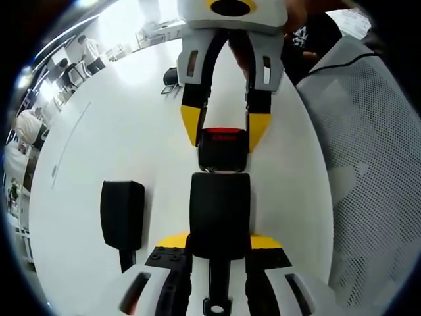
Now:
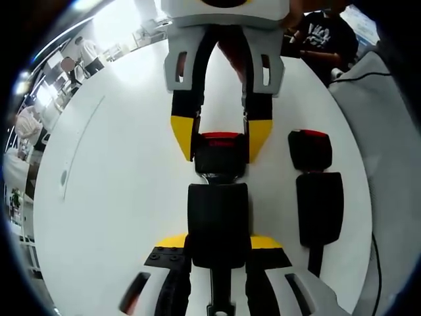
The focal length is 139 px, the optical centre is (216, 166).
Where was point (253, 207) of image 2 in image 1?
[151, 207]
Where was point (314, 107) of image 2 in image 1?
hidden
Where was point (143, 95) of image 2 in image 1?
[109, 110]
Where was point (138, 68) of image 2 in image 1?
[115, 82]
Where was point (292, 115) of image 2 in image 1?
[215, 123]
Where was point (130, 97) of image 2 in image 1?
[102, 111]
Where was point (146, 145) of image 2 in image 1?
[101, 153]
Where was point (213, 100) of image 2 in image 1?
[149, 115]
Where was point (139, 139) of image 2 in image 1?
[99, 149]
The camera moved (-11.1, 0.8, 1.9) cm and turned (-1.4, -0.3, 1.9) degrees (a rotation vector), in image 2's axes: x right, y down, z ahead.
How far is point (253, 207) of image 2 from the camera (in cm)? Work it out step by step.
Same point in image 1: (151, 207)
Lens distortion: too large to triangulate
Depth by eye ~ 12.9 cm
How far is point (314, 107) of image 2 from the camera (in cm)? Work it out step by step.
Same point in image 1: hidden, so can't triangulate
Depth by eye ~ 17.3 cm
